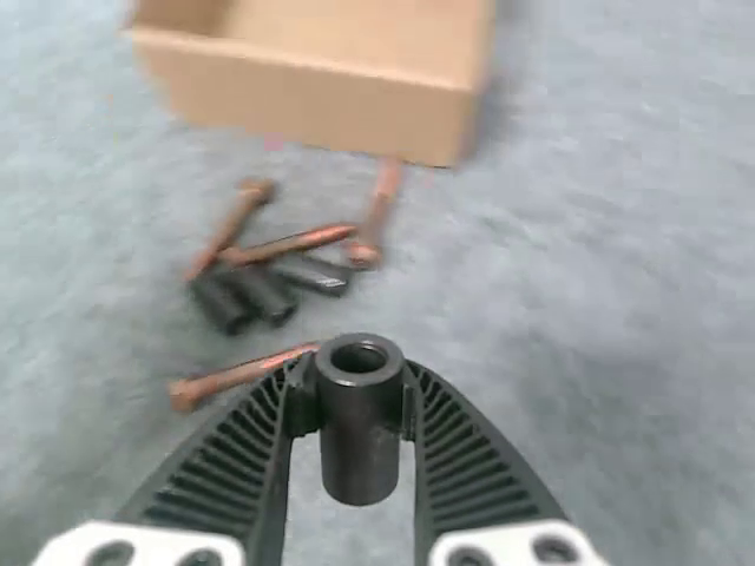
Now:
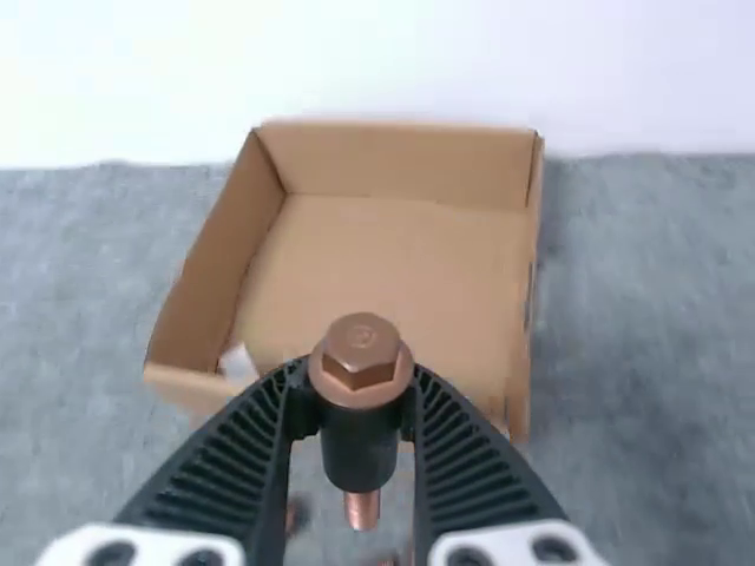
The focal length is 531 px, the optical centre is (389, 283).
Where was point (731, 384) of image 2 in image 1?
[670, 120]
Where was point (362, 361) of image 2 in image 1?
moved
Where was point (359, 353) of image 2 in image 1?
moved
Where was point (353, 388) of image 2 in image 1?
moved
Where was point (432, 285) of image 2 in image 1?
[410, 27]
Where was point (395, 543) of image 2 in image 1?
[357, 220]
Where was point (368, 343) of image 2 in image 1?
moved
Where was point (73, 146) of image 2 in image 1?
out of view
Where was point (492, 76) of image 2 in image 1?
out of view
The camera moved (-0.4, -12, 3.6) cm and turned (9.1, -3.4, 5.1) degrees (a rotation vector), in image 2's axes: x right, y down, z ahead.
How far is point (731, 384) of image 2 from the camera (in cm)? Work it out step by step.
In image 1: (670, 120)
Lens distortion: small
With the camera's turn undone = (670, 120) rotated by (-9.1, 3.4, -5.1) degrees = (688, 180)
Disparity in y = 180 − 384 = -204 px
Pixels from centre = 180 − 283 = -103 px
Depth = (focal length × move down − pixels from centre × move ahead) ÷ disparity = (531 × (-12) − (-103) × 3.6) ÷ (-204) = (-6372 − (-370.8)) ÷ (-204) = -6001.2 ÷ (-204) = 29.4 cm
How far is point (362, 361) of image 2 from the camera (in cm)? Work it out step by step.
In image 1: it moved, so can't triangulate
Depth by eye ≈ 10.8 cm
